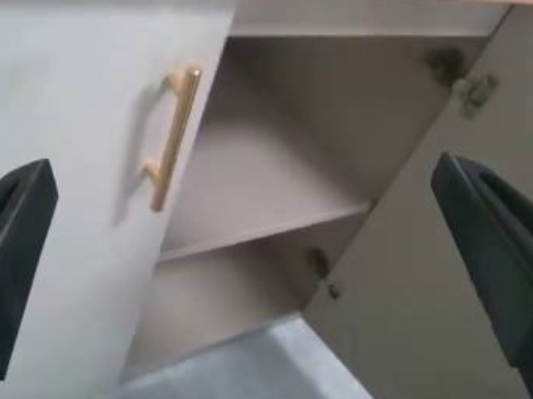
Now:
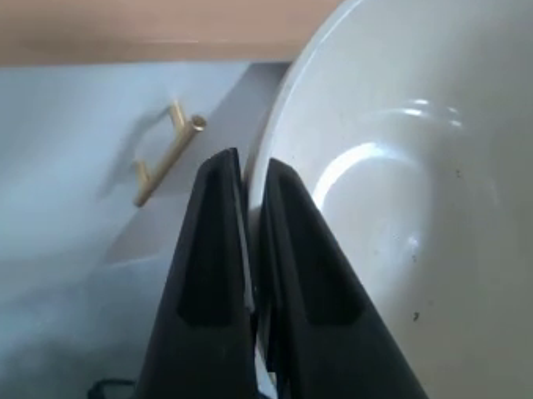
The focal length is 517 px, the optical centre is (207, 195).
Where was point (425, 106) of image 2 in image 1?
out of view
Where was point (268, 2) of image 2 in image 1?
out of view
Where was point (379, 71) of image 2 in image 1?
out of view
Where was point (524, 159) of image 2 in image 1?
out of view
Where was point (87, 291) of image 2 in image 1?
out of view
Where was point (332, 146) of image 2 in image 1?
out of view
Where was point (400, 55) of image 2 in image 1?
out of view
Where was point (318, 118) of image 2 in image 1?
out of view
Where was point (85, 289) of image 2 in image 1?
out of view
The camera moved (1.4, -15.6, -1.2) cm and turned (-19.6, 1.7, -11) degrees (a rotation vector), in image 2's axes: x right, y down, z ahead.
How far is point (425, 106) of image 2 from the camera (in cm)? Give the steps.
Same point in image 1: out of view, so can't triangulate
Estimated depth ≈ 17.3 cm
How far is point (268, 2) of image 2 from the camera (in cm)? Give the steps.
Same point in image 1: out of view, so can't triangulate
Estimated depth ≈ 26.1 cm
